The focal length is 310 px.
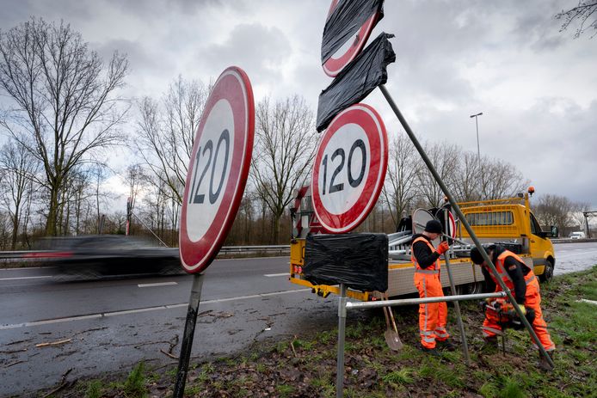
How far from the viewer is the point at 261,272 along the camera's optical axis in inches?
428

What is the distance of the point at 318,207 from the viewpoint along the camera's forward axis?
5.95ft

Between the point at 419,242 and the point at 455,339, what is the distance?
4.99ft

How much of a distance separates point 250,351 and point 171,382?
1.14 m

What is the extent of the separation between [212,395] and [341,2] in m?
3.13

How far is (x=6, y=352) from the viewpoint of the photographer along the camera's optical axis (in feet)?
12.5

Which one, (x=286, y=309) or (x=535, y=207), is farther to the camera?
(x=535, y=207)

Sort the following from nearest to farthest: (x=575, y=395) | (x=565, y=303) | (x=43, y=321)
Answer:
(x=575, y=395) < (x=43, y=321) < (x=565, y=303)

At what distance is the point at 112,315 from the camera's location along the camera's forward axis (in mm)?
5391

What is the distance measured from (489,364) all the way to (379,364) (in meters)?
1.27

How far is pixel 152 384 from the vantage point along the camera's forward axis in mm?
2920

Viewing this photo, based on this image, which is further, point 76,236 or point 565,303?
point 76,236

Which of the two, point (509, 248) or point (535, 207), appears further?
point (535, 207)

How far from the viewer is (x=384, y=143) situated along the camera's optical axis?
1.43 metres

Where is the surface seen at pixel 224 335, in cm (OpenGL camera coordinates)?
(-109, -200, -453)

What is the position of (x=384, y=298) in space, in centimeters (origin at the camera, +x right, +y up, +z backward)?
(131, -153, -475)

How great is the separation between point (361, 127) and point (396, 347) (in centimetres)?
333

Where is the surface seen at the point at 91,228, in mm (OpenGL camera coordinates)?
(-21343, -3017, -31953)

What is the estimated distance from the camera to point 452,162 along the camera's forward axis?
1288 inches

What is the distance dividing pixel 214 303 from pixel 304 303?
1884 millimetres

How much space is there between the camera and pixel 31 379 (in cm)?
317

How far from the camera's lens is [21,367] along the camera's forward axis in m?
3.43

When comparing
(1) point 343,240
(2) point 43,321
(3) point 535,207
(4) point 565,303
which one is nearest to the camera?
(1) point 343,240
